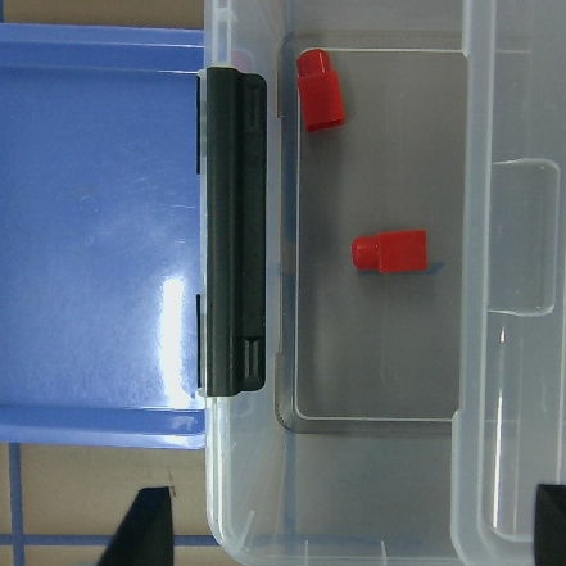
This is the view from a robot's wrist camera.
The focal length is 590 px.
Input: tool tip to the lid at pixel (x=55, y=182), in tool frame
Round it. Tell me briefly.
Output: 9 in to the left, 4 in up and 14 in forward in the gripper frame.
